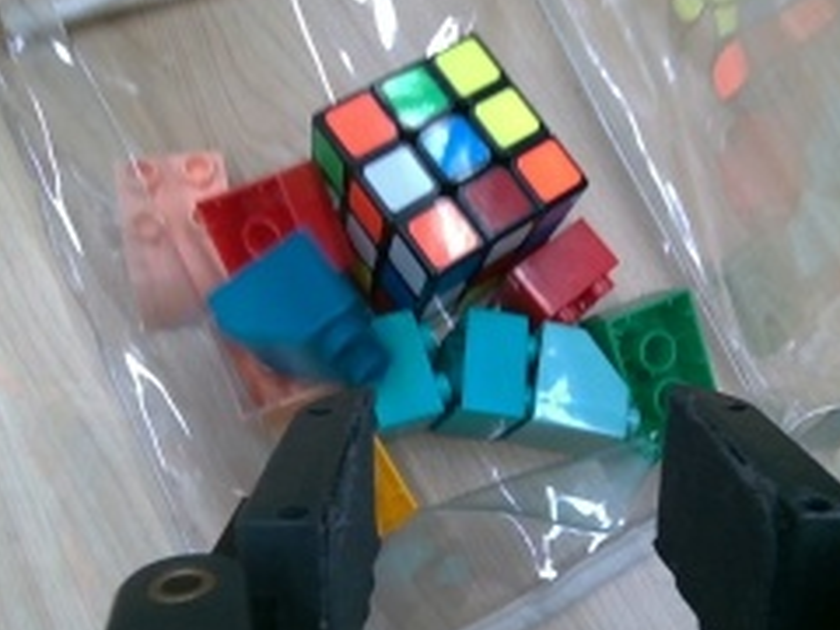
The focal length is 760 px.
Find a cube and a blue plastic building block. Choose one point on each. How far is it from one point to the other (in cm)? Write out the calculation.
Cube: pixel (456, 180), depth ~ 20.2 cm
Blue plastic building block: pixel (292, 313), depth ~ 19.4 cm
Offset in the image plane ~ 5.5 cm
Depth offset = 20.2 - 19.4 = 0.8 cm
Total distance = sqrt(offset in the image plane**2 + depth offset**2) = sqrt(5.5**2 + 0.8**2) = 5.6 cm
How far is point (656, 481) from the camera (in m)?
0.255
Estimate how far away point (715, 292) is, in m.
0.279
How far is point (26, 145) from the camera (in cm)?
23.9
